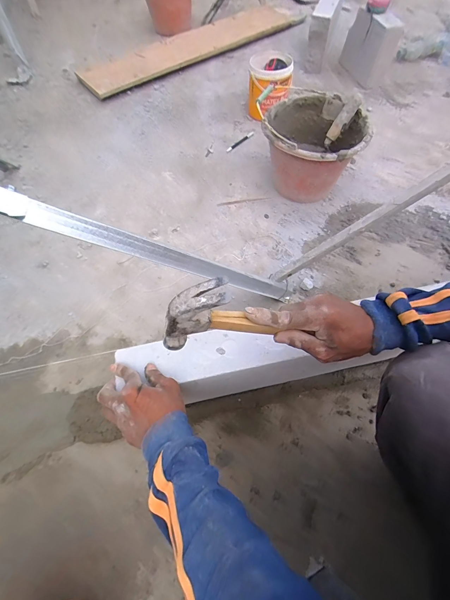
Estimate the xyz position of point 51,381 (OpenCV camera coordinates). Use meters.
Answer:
(-0.402, 0.190, 0.651)

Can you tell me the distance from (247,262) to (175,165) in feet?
1.62

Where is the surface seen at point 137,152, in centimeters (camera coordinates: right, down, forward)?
(-32.9, -55.6, 105.5)

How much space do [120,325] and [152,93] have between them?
1.13 meters

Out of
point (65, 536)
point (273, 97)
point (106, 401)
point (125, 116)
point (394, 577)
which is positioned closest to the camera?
point (106, 401)

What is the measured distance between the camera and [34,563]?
0.50m

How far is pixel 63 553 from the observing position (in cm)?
50.4

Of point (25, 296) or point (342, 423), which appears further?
point (25, 296)

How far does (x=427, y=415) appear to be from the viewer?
27.8 cm

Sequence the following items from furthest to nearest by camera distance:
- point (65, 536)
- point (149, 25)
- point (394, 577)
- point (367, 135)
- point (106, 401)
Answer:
point (149, 25)
point (367, 135)
point (65, 536)
point (394, 577)
point (106, 401)

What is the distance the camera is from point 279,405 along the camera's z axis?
60.6 cm

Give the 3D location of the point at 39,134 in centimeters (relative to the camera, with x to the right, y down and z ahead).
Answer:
(-73.6, -65.6, 111.6)

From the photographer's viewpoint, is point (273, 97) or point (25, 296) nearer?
point (25, 296)

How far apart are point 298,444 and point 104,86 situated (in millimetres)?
1508

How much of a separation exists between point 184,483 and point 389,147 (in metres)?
1.24

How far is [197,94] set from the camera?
4.153 ft

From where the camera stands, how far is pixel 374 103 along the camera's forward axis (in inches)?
45.88

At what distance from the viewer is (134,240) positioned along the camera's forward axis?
39.2 centimetres

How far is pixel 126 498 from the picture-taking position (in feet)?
1.78

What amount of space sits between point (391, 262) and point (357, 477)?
0.55m

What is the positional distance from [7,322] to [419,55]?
208.9cm

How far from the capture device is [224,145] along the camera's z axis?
3.451ft

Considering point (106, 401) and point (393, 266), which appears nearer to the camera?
point (106, 401)
